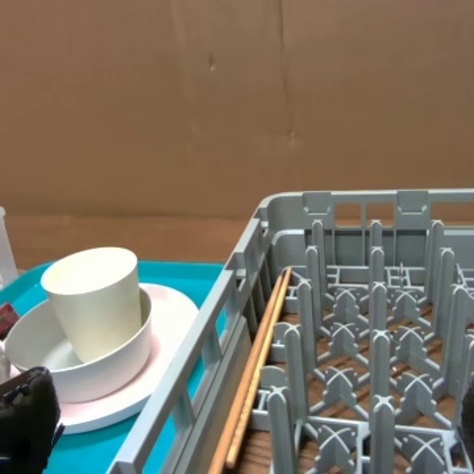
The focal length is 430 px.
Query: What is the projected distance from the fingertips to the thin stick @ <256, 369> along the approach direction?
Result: About 186 mm, forward only.
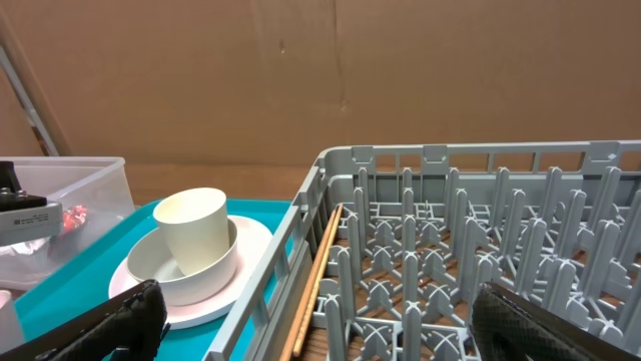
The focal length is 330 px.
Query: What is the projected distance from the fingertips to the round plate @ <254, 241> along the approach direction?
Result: About 261 mm, forward only.
